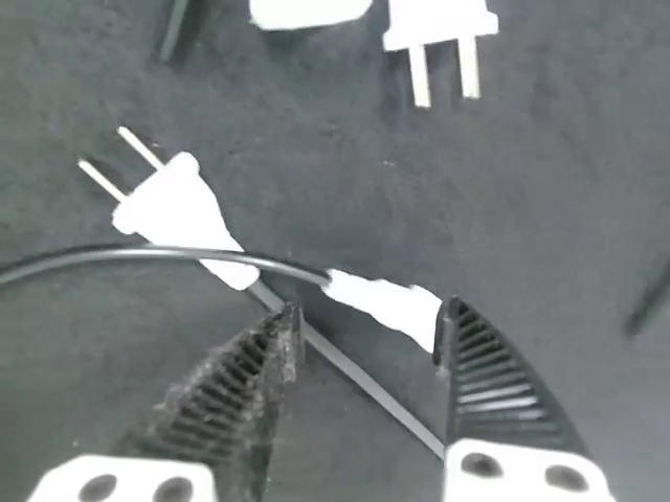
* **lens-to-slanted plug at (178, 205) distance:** 131 mm.
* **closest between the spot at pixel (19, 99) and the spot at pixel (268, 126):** The spot at pixel (19, 99).
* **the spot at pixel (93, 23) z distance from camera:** 106 mm.
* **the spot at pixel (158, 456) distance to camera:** 78 mm.
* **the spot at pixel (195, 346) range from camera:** 154 mm.
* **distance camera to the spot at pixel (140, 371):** 152 mm.
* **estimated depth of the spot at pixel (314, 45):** 122 mm.
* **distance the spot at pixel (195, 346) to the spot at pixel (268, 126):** 75 mm.
